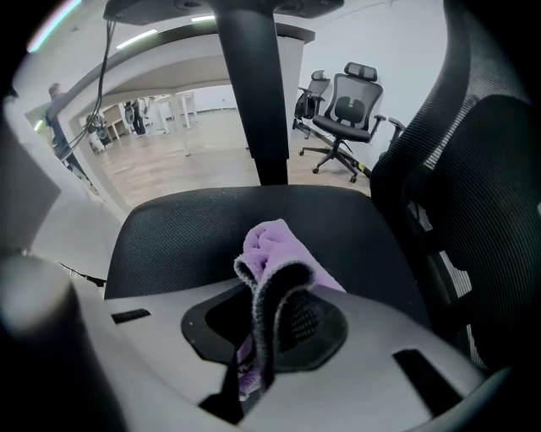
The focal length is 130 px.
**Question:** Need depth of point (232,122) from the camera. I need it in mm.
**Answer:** 2226 millimeters.

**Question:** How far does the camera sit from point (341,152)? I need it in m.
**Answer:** 1.310 meters.

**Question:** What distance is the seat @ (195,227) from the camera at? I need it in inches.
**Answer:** 5.1 inches.

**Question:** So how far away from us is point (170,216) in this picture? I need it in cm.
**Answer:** 13.4 centimeters.

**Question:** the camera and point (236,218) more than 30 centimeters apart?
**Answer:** No.

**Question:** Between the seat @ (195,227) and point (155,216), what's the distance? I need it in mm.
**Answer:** 66 millimeters.

